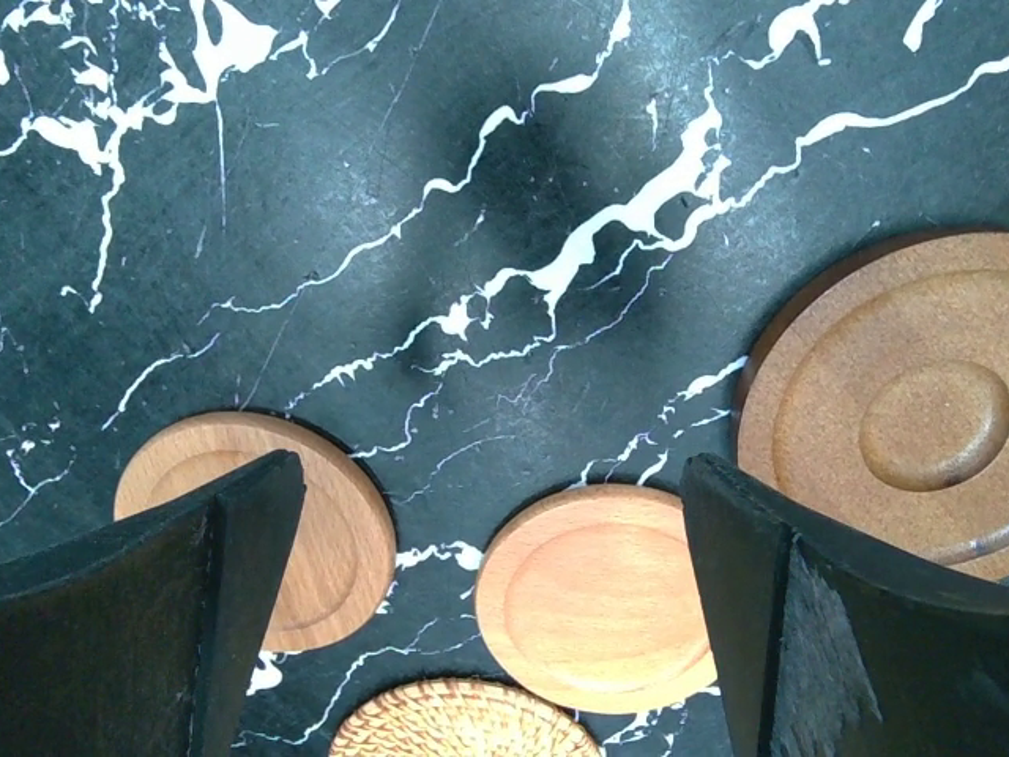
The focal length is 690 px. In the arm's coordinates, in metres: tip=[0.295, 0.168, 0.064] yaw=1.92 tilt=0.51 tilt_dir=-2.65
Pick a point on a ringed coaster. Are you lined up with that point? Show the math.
Ringed coaster: at (956, 385)
Spot straight below the gripper: (507, 382)
Offset right in the picture: about 0.122 m
Offset up in the picture: about 0.004 m
Picture right, in the arm's axes = (cos(yaw), sin(yaw)) = (cos(1.92), sin(1.92)) = (-0.342, 0.940)
Picture up, in the arm's axes = (-sin(yaw), cos(yaw)) = (-0.940, -0.342)
Move = offset right * picture right + offset up * picture up = 0.122 * (-0.342, 0.940) + 0.004 * (-0.940, -0.342) = (-0.045, 0.113) m
New position = tip + move = (0.295, 0.168) + (-0.045, 0.113) = (0.250, 0.281) m
Distance to move = sqrt((-0.045)^2 + 0.113^2) = 0.122 m
Lined up (within 0.02 m)? 0.122 >= 0.02, so no
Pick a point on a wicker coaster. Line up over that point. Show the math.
Wicker coaster: at (435, 718)
Spot straight below the gripper: (507, 382)
Offset right in the picture: about -0.028 m
Offset up in the picture: about -0.131 m
Picture right, in the arm's axes = (cos(yaw), sin(yaw)) = (cos(1.92), sin(1.92)) = (-0.342, 0.940)
Picture up, in the arm's axes = (-sin(yaw), cos(yaw)) = (-0.940, -0.342)
Move = offset right * picture right + offset up * picture up = -0.028 * (-0.342, 0.940) + (-0.131) * (-0.940, -0.342) = (0.133, 0.018) m
New position = tip + move = (0.295, 0.168) + (0.133, 0.018) = (0.428, 0.186) m
Distance to move = sqrt(0.133^2 + 0.018^2) = 0.134 m
Lined up before the move (within 0.02 m)? 0.134 >= 0.02, so no
